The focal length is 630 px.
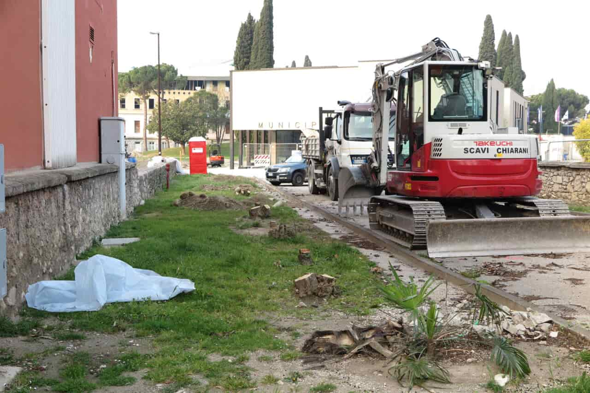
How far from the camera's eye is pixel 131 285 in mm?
7395

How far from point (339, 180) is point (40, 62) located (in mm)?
8582

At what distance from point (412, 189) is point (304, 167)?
1996 centimetres

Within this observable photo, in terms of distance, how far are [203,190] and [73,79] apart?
13.4 m

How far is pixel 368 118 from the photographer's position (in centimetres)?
1966

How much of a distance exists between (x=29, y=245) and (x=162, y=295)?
5.12ft

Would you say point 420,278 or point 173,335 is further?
point 420,278

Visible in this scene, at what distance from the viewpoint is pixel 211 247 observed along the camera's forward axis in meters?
10.6

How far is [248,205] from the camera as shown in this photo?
19.3 meters

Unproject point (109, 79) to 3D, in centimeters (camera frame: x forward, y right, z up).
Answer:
(1678, -493, 311)

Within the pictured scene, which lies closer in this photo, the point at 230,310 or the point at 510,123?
the point at 230,310

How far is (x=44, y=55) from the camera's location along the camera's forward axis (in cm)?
919

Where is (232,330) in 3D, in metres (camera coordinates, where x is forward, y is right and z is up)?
(6.15, -0.61, -1.30)

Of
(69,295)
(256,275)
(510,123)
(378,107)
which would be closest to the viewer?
(69,295)

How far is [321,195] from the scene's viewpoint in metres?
24.7

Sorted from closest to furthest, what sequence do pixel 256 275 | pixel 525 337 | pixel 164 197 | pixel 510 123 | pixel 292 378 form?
pixel 292 378 < pixel 525 337 < pixel 256 275 < pixel 164 197 < pixel 510 123

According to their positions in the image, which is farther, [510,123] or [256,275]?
[510,123]

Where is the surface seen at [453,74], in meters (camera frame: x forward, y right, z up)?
(11.12, 2.79, 2.15)

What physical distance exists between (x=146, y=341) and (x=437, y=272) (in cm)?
455

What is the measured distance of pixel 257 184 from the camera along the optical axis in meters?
29.0

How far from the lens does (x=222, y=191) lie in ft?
79.6

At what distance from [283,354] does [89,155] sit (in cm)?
934

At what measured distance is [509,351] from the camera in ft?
16.2
